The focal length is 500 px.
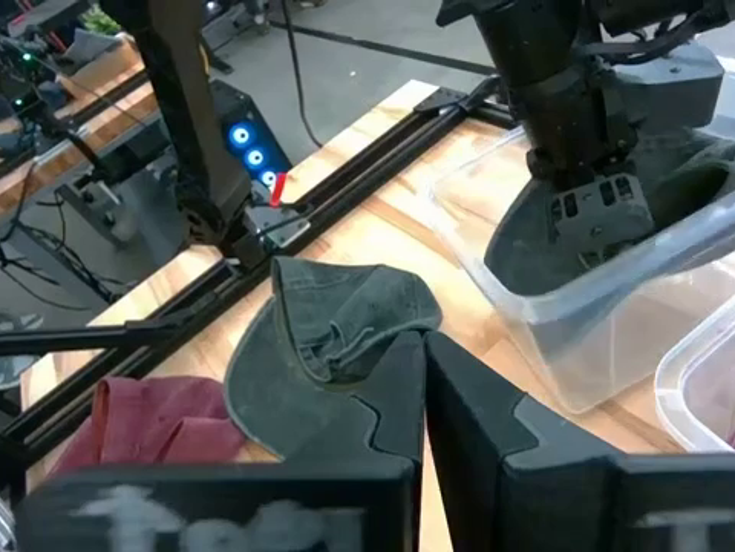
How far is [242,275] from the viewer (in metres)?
0.64

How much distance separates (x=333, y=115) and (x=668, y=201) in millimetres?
2707

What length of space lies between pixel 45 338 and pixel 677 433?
577 mm

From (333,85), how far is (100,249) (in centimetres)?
168.7

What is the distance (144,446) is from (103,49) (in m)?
1.59

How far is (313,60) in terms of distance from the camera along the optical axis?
3600 millimetres

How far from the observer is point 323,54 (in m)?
3.59

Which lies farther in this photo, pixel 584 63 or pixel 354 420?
pixel 584 63

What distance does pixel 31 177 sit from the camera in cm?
134.1

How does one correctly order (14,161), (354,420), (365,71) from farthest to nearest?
(365,71) > (14,161) > (354,420)

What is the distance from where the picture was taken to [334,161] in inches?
30.29

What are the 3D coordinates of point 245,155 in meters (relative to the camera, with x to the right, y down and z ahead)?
(-0.531, -0.527, 2.196)

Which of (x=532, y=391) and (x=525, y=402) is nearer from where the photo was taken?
(x=525, y=402)

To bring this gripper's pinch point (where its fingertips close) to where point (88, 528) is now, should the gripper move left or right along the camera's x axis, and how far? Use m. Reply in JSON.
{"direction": "left", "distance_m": 0.033}

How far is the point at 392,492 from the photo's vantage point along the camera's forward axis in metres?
0.03

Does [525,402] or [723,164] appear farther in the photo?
[723,164]

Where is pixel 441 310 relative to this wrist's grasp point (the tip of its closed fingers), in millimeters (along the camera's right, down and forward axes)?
(62, 17, 397)

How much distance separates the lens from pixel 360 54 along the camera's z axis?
332.8 centimetres

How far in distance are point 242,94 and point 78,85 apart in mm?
675

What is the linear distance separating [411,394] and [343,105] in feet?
9.89

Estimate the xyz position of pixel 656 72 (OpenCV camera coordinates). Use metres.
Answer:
(0.169, -0.119, 0.283)

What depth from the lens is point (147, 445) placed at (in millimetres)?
518

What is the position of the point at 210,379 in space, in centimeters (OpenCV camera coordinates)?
(-17.1, 11.3, 54.9)

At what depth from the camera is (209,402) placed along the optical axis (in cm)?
52.4

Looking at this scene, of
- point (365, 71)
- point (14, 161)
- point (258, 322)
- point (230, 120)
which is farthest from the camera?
point (365, 71)

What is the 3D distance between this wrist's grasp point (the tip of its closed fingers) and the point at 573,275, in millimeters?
231

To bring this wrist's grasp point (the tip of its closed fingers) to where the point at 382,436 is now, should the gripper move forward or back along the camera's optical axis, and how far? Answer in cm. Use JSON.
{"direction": "back", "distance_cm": 4.6}
